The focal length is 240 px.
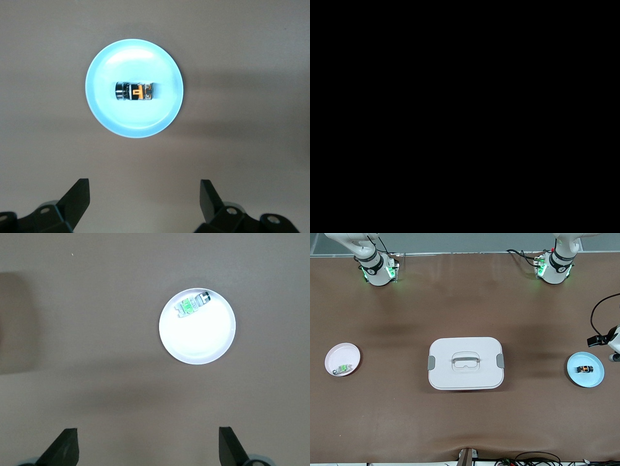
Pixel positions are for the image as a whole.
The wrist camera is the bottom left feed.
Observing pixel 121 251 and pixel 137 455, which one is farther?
pixel 137 455

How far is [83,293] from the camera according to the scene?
0.600 meters

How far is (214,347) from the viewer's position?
1.934 ft

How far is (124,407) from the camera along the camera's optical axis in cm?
63.5

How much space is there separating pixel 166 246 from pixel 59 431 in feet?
1.828

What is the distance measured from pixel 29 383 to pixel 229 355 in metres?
0.527

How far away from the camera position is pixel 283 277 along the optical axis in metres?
0.557

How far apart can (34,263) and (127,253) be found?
23.3 cm

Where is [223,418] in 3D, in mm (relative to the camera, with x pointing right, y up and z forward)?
(179, -179, 618)

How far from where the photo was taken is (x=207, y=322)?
58.4 cm

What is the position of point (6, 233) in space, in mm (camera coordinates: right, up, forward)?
(-367, 286, 594)

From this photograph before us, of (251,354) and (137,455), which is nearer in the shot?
(251,354)

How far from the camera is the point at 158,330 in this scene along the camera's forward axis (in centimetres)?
60.0

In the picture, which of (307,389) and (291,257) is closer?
(291,257)

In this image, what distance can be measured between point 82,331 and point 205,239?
0.378 metres

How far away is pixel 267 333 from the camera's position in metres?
0.579

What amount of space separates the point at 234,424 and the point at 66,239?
62.9 centimetres

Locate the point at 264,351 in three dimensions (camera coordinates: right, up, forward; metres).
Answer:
(0.273, -0.004, 0.585)

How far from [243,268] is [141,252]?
0.248 meters

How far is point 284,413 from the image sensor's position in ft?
1.979

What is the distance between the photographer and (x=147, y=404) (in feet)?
2.063
